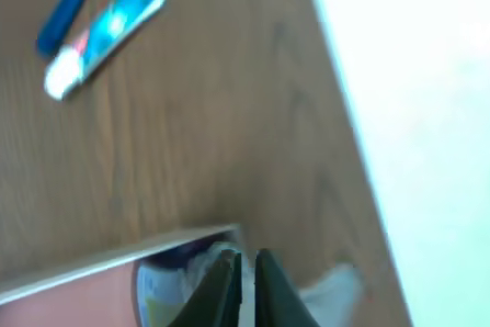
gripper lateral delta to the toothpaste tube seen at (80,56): left: 12.6 centimeters
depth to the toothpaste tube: 26.8 centimeters
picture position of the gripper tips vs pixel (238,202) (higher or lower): lower
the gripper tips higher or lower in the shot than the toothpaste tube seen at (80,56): lower
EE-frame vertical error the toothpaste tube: up: 2.2 centimeters
